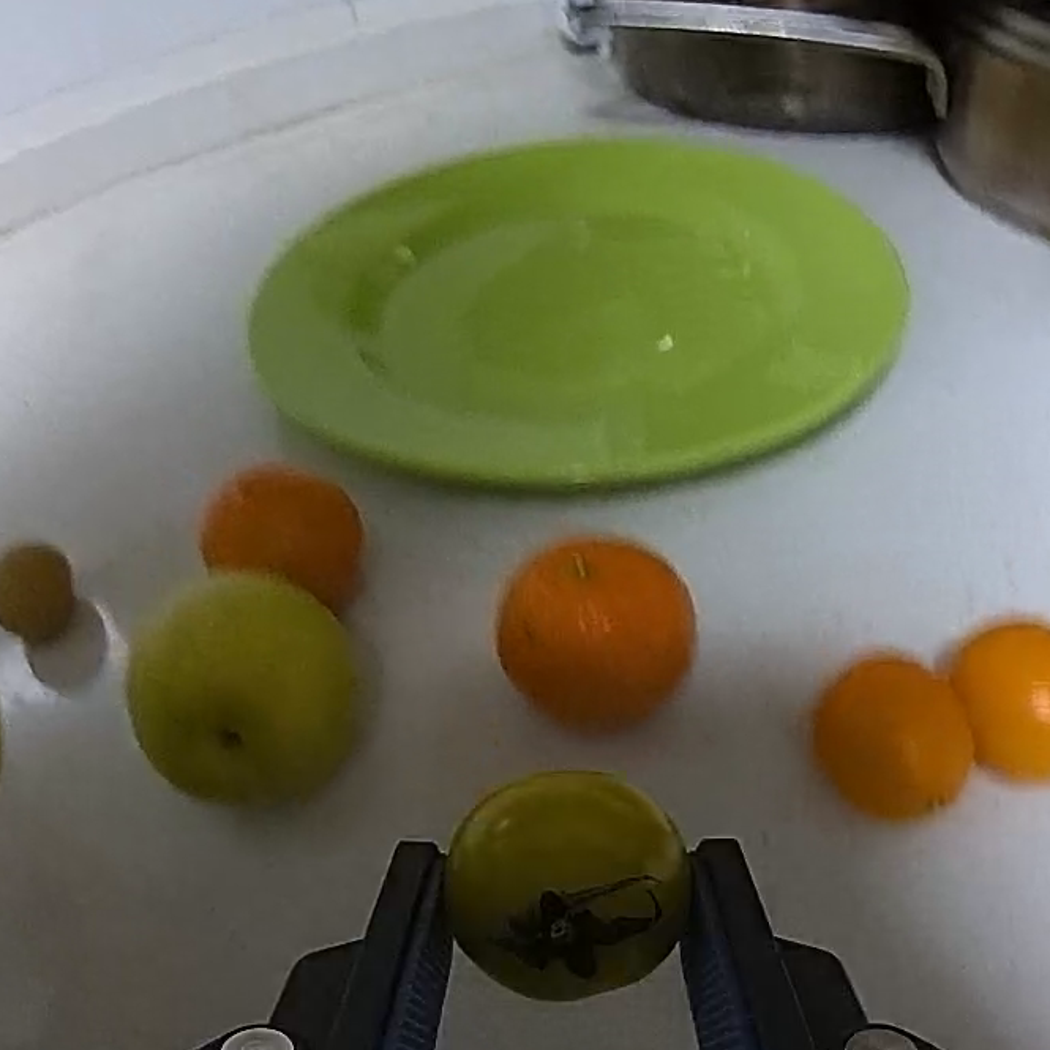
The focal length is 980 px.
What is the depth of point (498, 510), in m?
0.26
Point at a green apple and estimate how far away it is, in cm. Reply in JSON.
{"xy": [239, 686], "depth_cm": 17.8}
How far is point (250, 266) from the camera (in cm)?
37.2
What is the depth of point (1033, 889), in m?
0.18
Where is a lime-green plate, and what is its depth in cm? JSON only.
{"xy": [564, 315], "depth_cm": 31.7}
